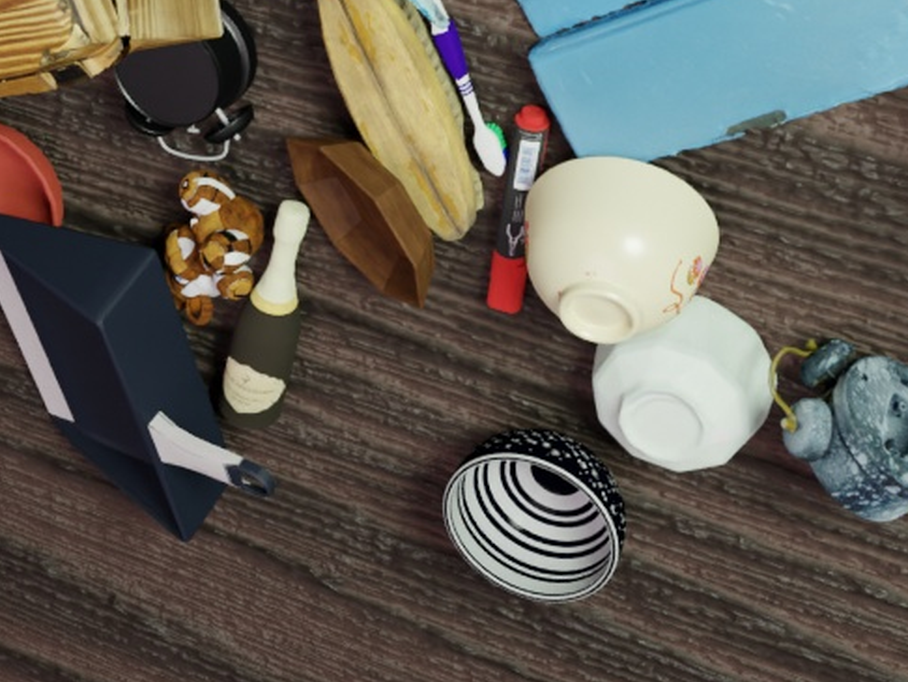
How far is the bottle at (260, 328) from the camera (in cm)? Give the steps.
Edges: (304, 204), (240, 429)
True span across the view ~ 16.0 cm
Span in pixels = sqrt((304 - 240)**2 + (429 - 204)**2) = 234 px
Focal length ~ 1710 px
Depth = focal length * true span / span in pixels = 1710 * 16.0 / 234 = 116.9 cm
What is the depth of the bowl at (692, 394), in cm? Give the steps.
Edges: (592, 383), (771, 383)
True span across the view ~ 11.2 cm
Span in pixels = 771 - 592 = 179 px
Depth = focal length * true span / span in pixels = 1710 * 11.2 / 179 = 107.0 cm
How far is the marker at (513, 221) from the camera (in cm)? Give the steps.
Edges: (532, 104), (502, 313)
True span across the view ~ 13.2 cm
Span in pixels = sqrt((532 - 502)**2 + (313 - 104)**2) = 211 px
Depth = focal length * true span / span in pixels = 1710 * 13.2 / 211 = 107.0 cm
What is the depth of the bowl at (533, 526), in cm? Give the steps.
Edges: (441, 512), (624, 512)
True span across the view ~ 12.2 cm
Span in pixels = 624 - 441 = 183 px
Depth = focal length * true span / span in pixels = 1710 * 12.2 / 183 = 114.0 cm
